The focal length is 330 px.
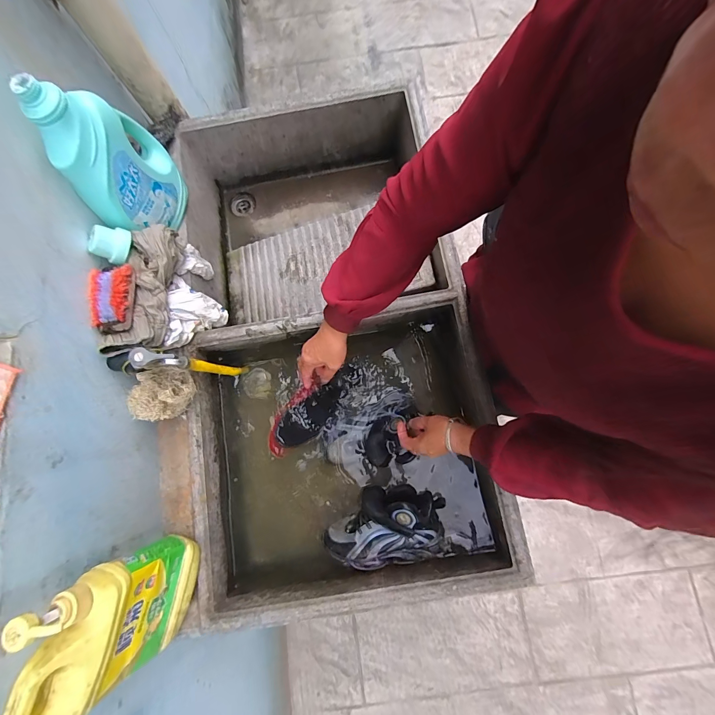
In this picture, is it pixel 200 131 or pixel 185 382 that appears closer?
pixel 185 382

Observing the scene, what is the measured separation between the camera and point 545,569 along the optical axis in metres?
1.125

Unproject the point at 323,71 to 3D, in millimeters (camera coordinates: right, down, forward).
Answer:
(-162, -1374, 1566)

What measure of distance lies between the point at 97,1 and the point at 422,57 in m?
1.518

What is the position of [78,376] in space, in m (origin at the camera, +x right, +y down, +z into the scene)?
(-0.406, 0.028, 0.474)

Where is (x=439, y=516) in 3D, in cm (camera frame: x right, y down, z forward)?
(14.9, 29.0, 59.4)

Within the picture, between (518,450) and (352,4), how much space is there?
7.274 feet

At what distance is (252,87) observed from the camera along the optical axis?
154.5 centimetres

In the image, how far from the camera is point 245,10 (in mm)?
1626

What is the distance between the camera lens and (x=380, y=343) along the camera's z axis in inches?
25.99

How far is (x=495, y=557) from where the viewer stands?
0.547 metres

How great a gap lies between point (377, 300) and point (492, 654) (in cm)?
130.8

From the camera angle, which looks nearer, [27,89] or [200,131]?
[27,89]

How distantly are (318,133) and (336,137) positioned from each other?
45 mm

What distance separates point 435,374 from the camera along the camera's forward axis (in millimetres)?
651

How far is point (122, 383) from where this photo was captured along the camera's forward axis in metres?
0.548

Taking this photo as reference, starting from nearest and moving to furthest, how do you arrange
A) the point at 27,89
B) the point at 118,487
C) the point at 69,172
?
the point at 27,89, the point at 69,172, the point at 118,487

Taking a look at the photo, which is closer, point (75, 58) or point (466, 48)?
point (75, 58)

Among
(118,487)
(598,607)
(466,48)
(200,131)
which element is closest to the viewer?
(118,487)

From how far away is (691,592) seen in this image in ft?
3.568

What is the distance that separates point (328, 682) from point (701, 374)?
4.714 feet

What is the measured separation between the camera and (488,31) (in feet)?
4.895

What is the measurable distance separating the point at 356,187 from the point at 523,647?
153.3cm
